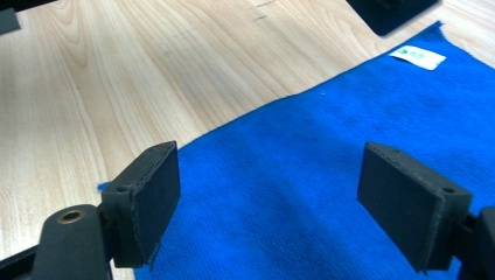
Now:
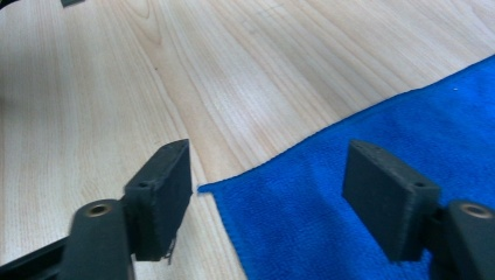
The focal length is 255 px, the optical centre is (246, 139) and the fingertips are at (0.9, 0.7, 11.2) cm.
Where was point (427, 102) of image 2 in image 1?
[298, 104]
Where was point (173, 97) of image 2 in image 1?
[90, 112]
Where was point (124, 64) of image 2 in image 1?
[50, 85]
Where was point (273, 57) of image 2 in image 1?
[181, 74]
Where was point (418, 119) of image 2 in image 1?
[287, 119]
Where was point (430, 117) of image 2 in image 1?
[297, 117]
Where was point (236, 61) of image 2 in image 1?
[149, 78]
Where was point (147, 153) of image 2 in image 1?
[61, 160]
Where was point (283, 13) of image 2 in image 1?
[196, 35]
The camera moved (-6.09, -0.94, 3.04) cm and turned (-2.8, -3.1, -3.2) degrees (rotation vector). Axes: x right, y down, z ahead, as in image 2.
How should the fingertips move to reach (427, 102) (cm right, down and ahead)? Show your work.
In image 1: (298, 104)
Lens distortion: small
Corrected for the turn = (298, 104) rotated by (2.8, 3.1, 3.2) degrees = (315, 94)
Shift in x = 315 - 427 = -112 px
Pixels from centre = 315 - 246 = 69 px
Depth = (focal length × move right - pixels from centre × move ahead) / shift = (255 × (-6.09) - 69 × 3.04) / (-112) = (-1552.95 - 209.76) / (-112) = -1762.71 / (-112) = 15.7 cm
Right of the camera ≈ 11.3 cm
Down from the camera ≈ -2.3 cm
Offset = (right, down, depth) - fingertips = (11.3, -2.3, 15.7) - (0.9, 0.7, 11.2) = (10.4, -3.0, 4.5) cm
If I closed now, would that point be between the fingertips? no
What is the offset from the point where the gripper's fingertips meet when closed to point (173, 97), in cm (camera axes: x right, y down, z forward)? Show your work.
In image 1: (90, 112)
Lens distortion: small
Corrected for the turn = (90, 112) rotated by (2.8, 3.1, 3.2) degrees = (109, 92)
Shift in x = 109 - 173 = -64 px
Pixels from centre = 109 - 246 = -137 px
Depth = (focal length × move right - pixels from centre × move ahead) / shift = (255 × (-6.09) - (-137) × 3.04) / (-64) = (-1552.95 - (-416.48)) / (-64) = -1136.47 / (-64) = 17.8 cm
Right of the camera = (x - centre x) × depth / focal length = (173 - 246) × 17.8 / 255 = -5.1 cm
Down from the camera = (y - centre y) × depth / focal length = (97 - 139) × 17.8 / 255 = -2.9 cm
Offset = (right, down, depth) - fingertips = (-5.1, -2.9, 17.8) - (0.9, 0.7, 11.2) = (-6.0, -3.6, 6.6) cm
If I closed now, would that point be between the fingertips? no
